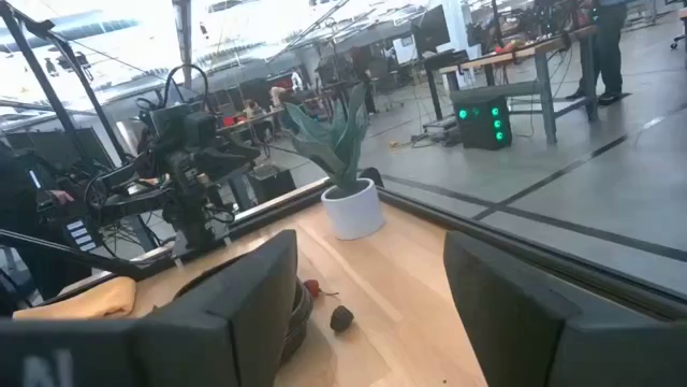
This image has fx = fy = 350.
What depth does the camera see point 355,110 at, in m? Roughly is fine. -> About 0.51 m.
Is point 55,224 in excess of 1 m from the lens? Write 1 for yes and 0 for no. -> 1
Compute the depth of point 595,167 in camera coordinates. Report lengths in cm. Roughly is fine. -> Roughly 239 cm from the viewpoint.
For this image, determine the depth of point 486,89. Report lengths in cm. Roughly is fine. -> I'd say 343 cm.
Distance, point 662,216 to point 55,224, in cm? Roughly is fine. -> That's roughly 299 cm.
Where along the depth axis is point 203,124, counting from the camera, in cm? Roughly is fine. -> Somewhere near 62 cm.
